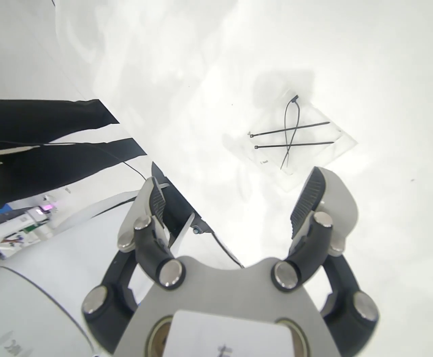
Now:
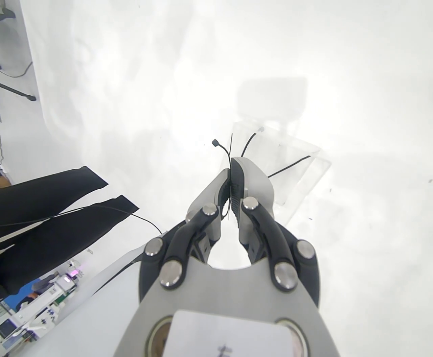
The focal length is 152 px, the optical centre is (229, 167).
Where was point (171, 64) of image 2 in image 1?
[223, 9]
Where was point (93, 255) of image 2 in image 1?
[70, 194]
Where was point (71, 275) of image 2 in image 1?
[45, 209]
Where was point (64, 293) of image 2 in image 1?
[35, 224]
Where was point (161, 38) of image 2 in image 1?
out of view
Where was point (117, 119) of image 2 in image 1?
[145, 54]
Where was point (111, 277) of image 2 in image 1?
[109, 207]
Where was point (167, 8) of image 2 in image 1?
out of view
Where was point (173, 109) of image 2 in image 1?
[210, 59]
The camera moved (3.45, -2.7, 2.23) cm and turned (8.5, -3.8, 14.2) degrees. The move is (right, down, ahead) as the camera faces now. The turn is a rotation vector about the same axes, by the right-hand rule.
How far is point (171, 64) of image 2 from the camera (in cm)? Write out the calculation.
Same point in image 1: (223, 9)
Lens distortion: small
Without the rotation = (223, 9) rotated by (-8.5, 3.8, -14.2) degrees = (202, 55)
Parallax in x = 202 - 171 = 31 px
Pixels from centre = 202 - 229 = -27 px
Depth = (focal length · move right - pixels from centre · move ahead) / parallax = (152 · 3.45 - (-27) · 2.23) / 31 = (524.4 - (-60.21)) / 31 = 584.61 / 31 = 18.9 cm
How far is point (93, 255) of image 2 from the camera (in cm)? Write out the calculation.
Same point in image 1: (70, 194)
Lens distortion: small
Without the rotation = (70, 194) rotated by (-8.5, 3.8, -14.2) degrees = (96, 253)
Parallax in x = 96 - 93 = 3 px, too small to triangulate
Depth by eye ≈ 264.6 cm
